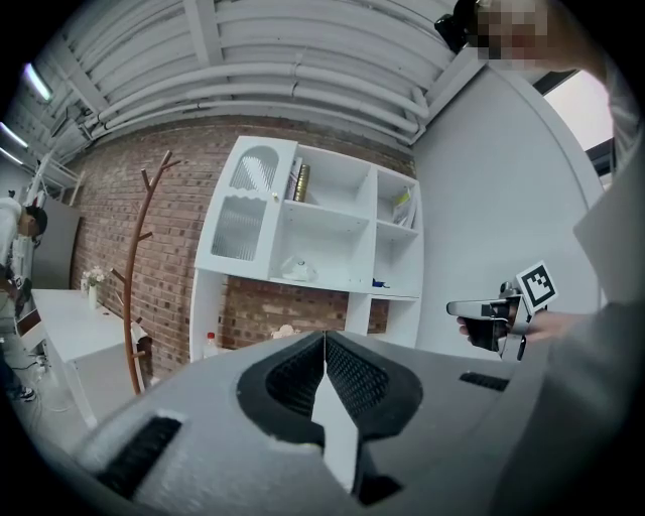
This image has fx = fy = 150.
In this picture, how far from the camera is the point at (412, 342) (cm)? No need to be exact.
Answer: 62
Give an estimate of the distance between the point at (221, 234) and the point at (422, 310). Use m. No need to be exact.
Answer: 1.30
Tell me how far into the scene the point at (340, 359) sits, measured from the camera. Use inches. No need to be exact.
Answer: 4
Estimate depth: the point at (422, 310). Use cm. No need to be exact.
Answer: 96
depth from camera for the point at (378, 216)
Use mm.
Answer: 927
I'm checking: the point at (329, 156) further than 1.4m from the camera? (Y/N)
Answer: N
